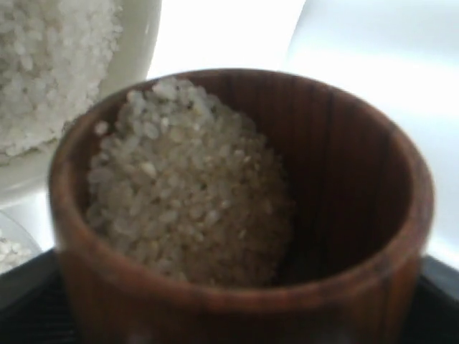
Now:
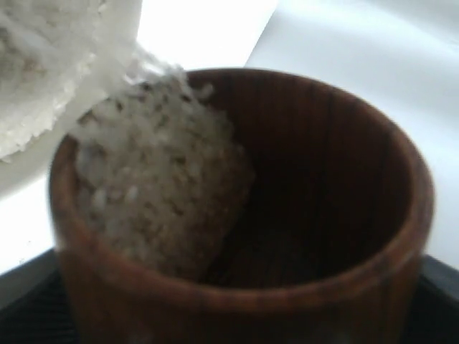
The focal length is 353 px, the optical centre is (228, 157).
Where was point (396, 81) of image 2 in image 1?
[457, 40]
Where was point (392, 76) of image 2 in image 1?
[452, 35]
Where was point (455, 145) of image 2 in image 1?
out of view
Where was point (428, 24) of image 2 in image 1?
out of view
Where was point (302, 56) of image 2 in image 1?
[345, 34]
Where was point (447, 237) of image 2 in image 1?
out of view
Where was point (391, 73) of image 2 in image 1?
[450, 32]
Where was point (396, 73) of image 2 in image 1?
[455, 32]
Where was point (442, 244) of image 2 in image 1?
out of view
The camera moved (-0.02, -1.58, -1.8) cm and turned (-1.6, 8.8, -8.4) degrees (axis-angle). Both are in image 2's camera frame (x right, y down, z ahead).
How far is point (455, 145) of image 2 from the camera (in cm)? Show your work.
Match in image 1: out of view, so can't triangulate
Depth by eye: about 50.2 cm
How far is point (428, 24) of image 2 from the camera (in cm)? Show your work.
Match in image 1: out of view, so can't triangulate
Depth by eye: about 57.2 cm
